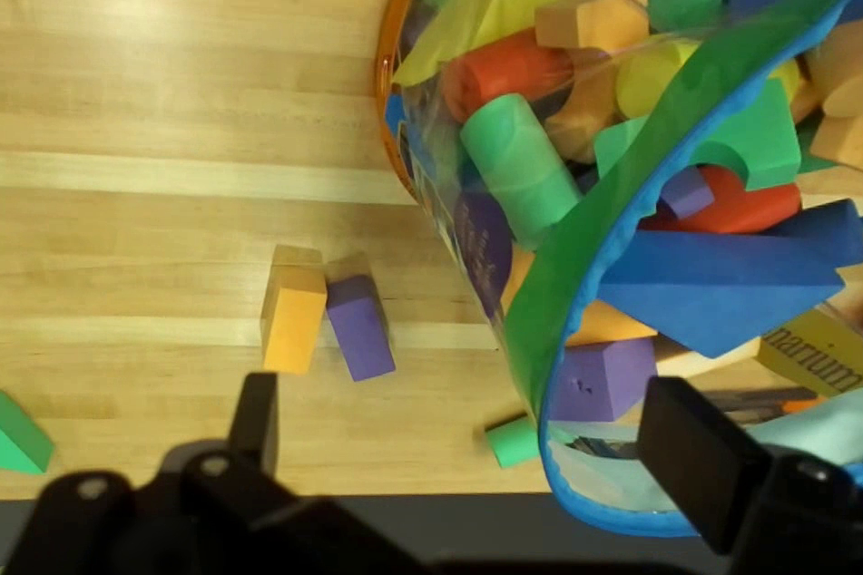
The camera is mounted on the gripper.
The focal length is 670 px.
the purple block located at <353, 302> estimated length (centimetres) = 8.2
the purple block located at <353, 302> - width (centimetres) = 3.8
